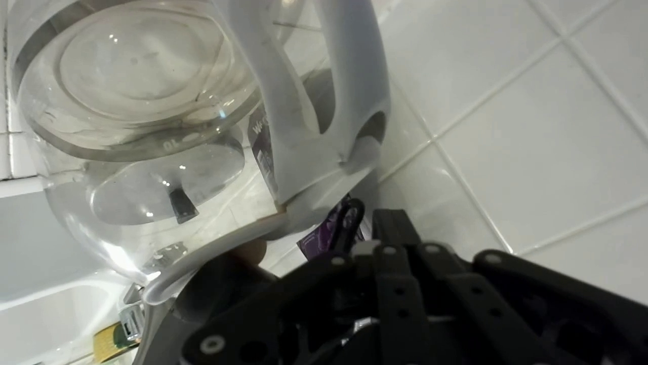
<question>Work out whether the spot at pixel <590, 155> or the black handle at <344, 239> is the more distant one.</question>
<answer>the spot at pixel <590, 155></answer>
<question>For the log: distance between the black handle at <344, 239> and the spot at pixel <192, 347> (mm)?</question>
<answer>approx. 90 millimeters</answer>
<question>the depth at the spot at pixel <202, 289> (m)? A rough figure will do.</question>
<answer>approx. 0.19 meters</answer>
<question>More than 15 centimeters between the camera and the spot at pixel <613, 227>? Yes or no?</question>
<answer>yes</answer>
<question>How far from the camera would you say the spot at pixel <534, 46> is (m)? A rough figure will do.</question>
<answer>approx. 0.25 meters</answer>
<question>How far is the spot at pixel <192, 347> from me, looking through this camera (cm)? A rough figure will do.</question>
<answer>approx. 8 centimeters</answer>
